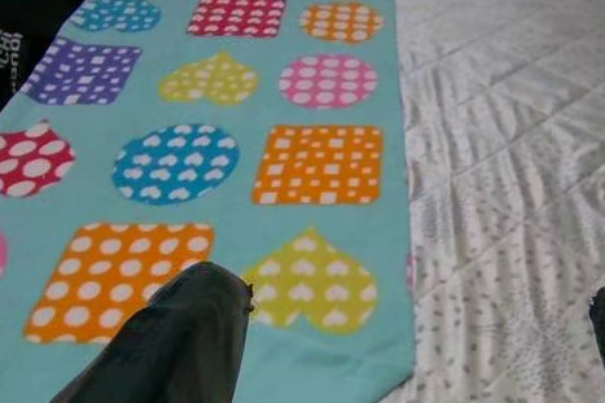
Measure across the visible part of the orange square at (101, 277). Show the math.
True span ~ 15.5 cm
Edges: (29, 339), (166, 224)
Apparent span = sqrt((166 - 29)**2 + (339 - 224)**2) = 179 px
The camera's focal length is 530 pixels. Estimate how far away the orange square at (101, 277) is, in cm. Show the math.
Distance from the camera = focal length * true span / apparent span = 530 * 15.5 / 179 = 45.9 cm
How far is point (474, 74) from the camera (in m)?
0.734
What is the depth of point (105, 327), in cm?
44.4
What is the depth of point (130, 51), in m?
0.738
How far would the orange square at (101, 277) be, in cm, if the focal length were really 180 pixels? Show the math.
Distance from the camera = focal length * true span / apparent span = 180 * 15.5 / 179 = 15.6 cm
